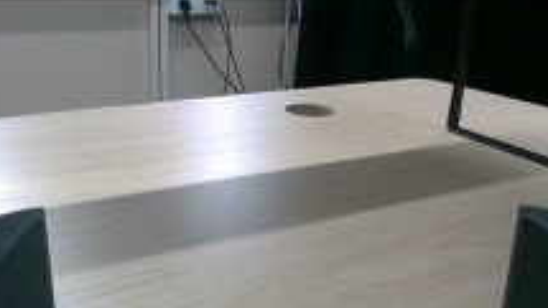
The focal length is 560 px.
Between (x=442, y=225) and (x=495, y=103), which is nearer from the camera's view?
(x=442, y=225)

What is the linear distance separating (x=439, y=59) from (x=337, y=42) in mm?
502

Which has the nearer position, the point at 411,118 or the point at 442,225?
the point at 442,225

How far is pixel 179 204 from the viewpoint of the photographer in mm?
287

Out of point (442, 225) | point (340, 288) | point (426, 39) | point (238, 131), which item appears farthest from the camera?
point (426, 39)

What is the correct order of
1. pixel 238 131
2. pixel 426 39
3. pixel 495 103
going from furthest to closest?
pixel 426 39 > pixel 495 103 > pixel 238 131

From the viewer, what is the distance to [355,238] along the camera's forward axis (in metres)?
0.266

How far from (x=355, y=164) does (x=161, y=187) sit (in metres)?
0.129

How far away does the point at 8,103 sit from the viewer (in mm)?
1337

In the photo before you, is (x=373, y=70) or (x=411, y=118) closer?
(x=411, y=118)

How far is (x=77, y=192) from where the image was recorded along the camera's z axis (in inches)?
11.61

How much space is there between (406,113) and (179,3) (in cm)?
117.1

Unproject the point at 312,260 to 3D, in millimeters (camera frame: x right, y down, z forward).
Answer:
(17, 47, 243)

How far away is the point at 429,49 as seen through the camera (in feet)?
4.352

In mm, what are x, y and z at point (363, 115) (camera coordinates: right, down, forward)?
(75, -32, 482)

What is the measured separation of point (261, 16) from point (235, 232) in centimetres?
156.9

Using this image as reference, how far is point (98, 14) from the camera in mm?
1400

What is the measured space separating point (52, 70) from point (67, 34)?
0.318 feet

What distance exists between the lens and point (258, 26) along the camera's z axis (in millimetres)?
1770

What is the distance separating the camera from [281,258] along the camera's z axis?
0.797ft

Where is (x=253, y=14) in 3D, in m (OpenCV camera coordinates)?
(-0.066, -0.429, 1.741)

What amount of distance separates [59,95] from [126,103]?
18.5cm

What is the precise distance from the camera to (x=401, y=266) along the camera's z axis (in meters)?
0.244
